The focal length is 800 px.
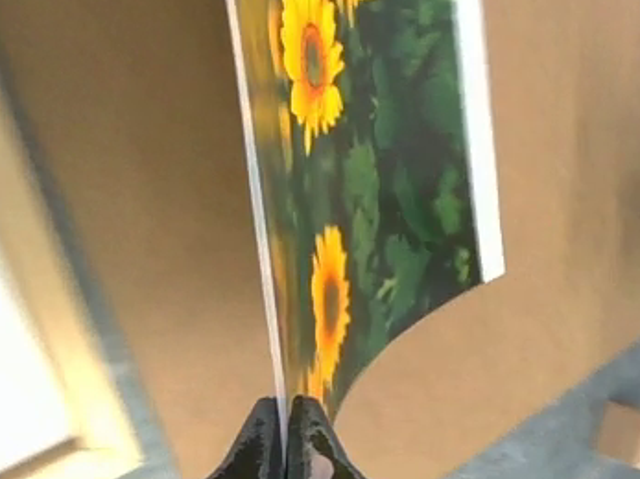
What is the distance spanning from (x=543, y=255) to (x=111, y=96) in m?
0.22

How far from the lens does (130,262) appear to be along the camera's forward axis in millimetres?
279

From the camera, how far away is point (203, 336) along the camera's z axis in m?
0.30

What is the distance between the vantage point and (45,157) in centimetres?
26.0

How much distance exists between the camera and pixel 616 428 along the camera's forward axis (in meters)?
0.43

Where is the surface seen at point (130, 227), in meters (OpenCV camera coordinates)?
(-0.066, -0.004, 0.278)

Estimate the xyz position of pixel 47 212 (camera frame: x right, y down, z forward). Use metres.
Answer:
(-0.090, -0.008, 0.262)

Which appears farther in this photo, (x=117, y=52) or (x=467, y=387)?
(x=467, y=387)

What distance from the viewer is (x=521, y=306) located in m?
0.39

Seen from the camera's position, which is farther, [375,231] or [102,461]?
[375,231]

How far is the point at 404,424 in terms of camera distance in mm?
359

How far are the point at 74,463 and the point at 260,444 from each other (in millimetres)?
172

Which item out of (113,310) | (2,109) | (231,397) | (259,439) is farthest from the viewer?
(231,397)

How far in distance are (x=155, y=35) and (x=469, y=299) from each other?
0.18 metres

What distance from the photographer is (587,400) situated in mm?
430

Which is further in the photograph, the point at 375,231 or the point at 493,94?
the point at 493,94

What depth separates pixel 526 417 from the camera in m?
0.40

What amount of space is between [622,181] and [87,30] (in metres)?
0.28

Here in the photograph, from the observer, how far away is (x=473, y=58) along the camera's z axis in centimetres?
35.3

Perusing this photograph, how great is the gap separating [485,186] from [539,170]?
0.115ft

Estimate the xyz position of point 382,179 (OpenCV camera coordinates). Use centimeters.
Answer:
(2.3, -2.1, 29.6)

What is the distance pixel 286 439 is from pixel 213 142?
19.0 cm

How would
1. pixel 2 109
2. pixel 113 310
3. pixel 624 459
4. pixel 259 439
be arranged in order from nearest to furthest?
pixel 259 439, pixel 2 109, pixel 113 310, pixel 624 459
